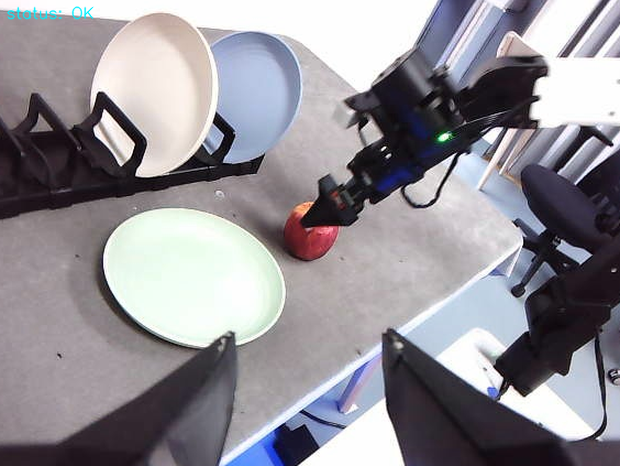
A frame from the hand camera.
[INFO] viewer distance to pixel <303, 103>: 1.042 metres
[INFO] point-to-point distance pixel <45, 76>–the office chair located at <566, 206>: 1.940 metres
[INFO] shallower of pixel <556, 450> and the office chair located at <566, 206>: Pixel <556, 450>
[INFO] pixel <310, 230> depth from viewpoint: 0.641 metres
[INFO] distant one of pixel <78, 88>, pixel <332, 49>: Pixel <332, 49>
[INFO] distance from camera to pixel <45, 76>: 0.725 metres
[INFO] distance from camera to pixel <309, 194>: 0.801 metres
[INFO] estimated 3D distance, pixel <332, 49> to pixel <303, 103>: 0.421 metres
